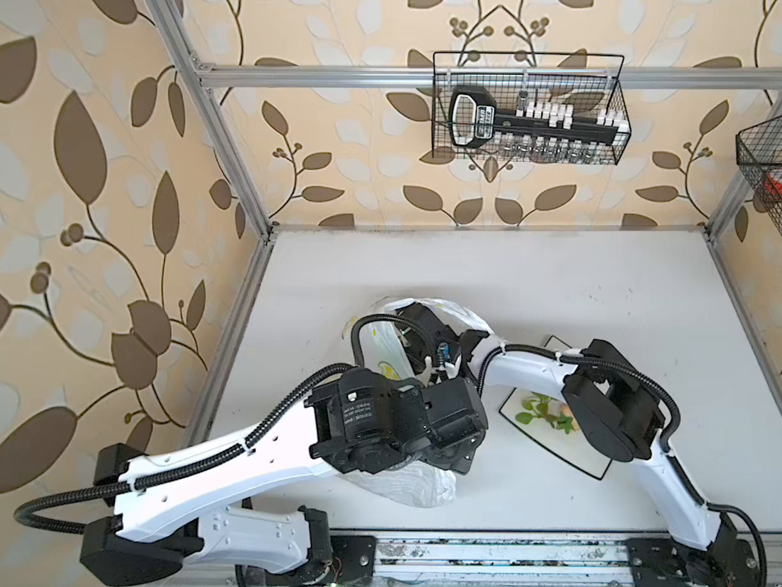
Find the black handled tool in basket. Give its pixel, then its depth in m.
(475, 119), 0.859 m
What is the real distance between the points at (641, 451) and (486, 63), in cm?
74.7
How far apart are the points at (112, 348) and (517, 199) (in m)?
0.886
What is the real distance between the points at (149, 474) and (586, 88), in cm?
91.9
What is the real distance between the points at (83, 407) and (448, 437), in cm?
58.4
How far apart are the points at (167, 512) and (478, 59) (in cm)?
86.8
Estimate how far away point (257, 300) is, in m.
1.098
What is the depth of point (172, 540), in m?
0.452
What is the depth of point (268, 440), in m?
0.413
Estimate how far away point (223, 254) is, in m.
1.079
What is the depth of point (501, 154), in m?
0.909
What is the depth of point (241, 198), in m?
1.172
